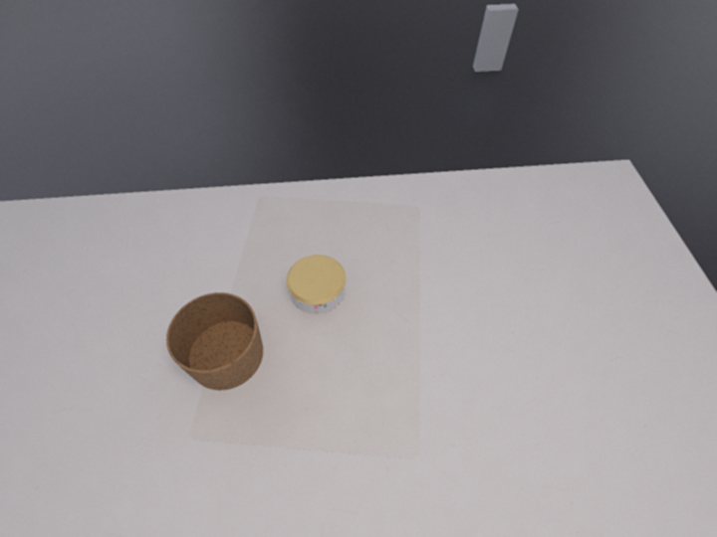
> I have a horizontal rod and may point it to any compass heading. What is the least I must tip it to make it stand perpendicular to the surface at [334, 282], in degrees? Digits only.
90
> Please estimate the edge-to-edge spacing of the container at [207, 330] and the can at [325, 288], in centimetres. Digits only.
6.2
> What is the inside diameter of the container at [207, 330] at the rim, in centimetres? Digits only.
10.2
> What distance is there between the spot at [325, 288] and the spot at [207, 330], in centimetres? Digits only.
17.1
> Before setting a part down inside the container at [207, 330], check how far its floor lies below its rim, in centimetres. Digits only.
6.6
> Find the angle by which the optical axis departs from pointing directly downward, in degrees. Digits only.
35
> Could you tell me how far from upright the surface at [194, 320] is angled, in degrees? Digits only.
4
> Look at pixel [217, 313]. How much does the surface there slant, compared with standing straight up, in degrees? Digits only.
4
